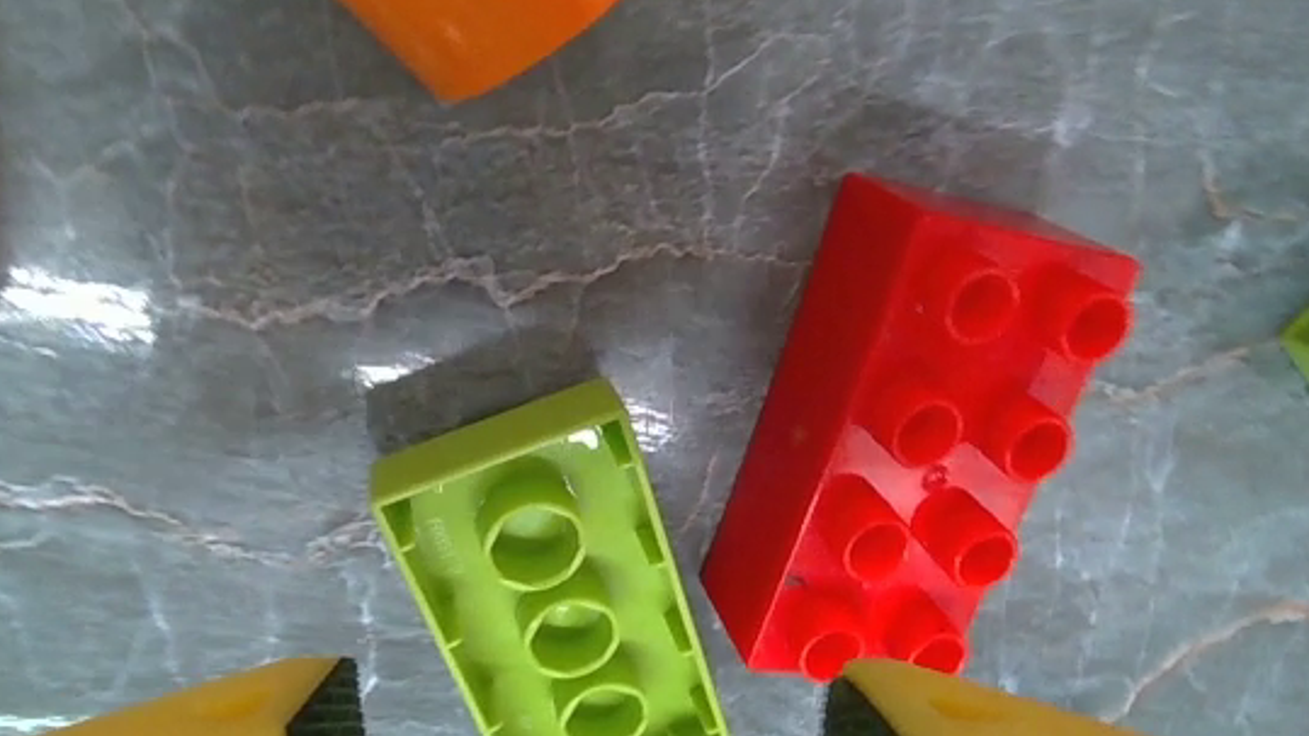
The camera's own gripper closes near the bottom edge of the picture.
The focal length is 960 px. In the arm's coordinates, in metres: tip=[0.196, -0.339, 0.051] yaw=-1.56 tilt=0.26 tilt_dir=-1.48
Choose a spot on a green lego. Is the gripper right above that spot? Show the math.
Green lego: at (523, 528)
Spot straight below the gripper: (531, 533)
Offset right in the image ~ 0.000 m
Offset up in the image ~ 0.000 m
Image right, in the arm's axes = (cos(yaw), sin(yaw)) = (cos(-1.56), sin(-1.56)) = (0.011, -1.000)
Image up, in the arm's axes = (-sin(yaw), cos(yaw)) = (1.000, 0.011)
Move = offset right * image right + offset up * image up = 0.000 * (0.011, -1.000) + 0.000 * (1.000, 0.011) = (0.000, 0.000) m
Target = tip + move = (0.196, -0.339) + (0.000, 0.000) = (0.196, -0.339) m
Length of the move = sqrt(0.000**2 + 0.000**2) = 0.000 m
Lined up (within 0.02 m)? 0.000 < 0.02, so yes
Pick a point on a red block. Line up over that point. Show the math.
Red block: at (955, 329)
Spot straight below the gripper: (531, 533)
Offset right in the image ~ 0.047 m
Offset up in the image ~ 0.026 m
Image right, in the arm's axes = (cos(yaw), sin(yaw)) = (cos(-1.56), sin(-1.56)) = (0.011, -1.000)
Image up, in the arm's axes = (-sin(yaw), cos(yaw)) = (1.000, 0.011)
Move = offset right * image right + offset up * image up = 0.047 * (0.011, -1.000) + 0.026 * (1.000, 0.011) = (0.027, -0.047) m
Target = tip + move = (0.196, -0.339) + (0.027, -0.047) = (0.223, -0.386) m
Length of the move = sqrt(0.027**2 + (-0.047)**2) = 0.054 m
Lined up already (within 0.02 m)? 0.054 >= 0.02, so no
